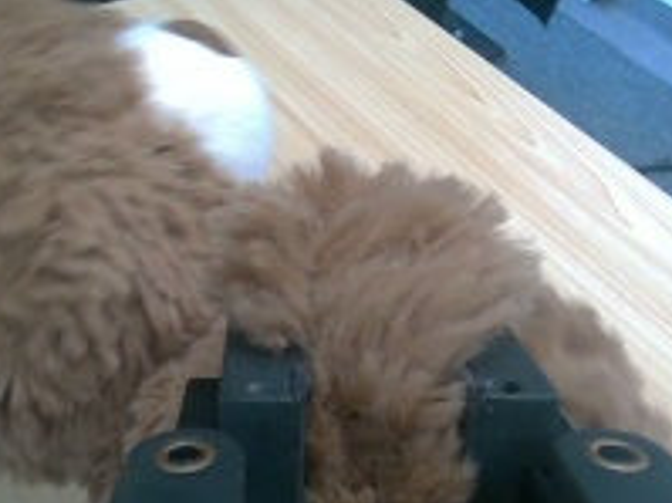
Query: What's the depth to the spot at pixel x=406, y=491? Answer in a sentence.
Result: The distance from the camera to the spot at pixel x=406, y=491 is 8.0 centimetres.
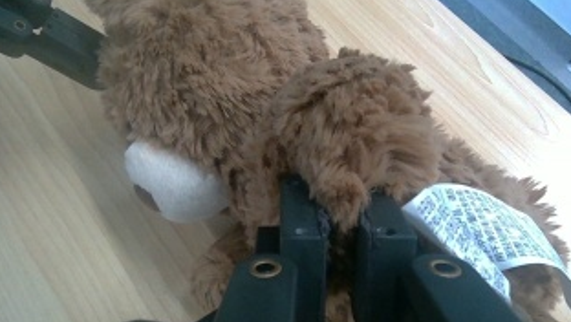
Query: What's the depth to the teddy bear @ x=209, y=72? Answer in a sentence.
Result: The distance from the camera to the teddy bear @ x=209, y=72 is 17.2 centimetres.
